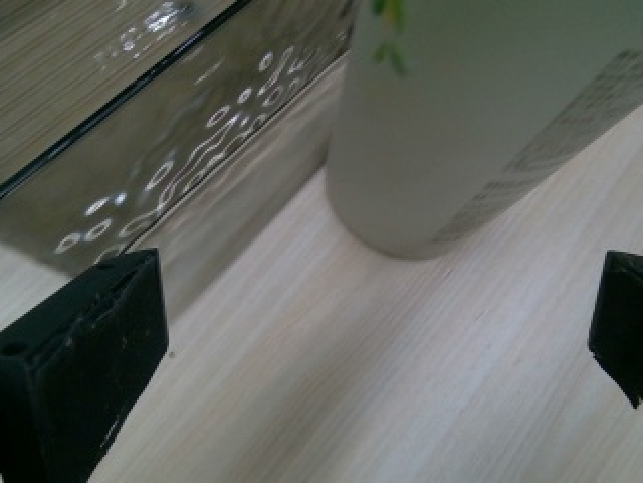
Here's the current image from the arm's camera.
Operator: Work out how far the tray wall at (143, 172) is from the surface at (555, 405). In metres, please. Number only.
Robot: 0.186
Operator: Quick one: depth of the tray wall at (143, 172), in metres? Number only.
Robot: 0.152
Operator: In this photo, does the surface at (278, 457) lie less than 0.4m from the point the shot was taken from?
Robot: Yes
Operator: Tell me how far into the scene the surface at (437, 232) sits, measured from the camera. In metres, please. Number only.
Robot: 0.164
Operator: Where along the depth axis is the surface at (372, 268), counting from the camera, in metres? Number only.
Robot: 0.191
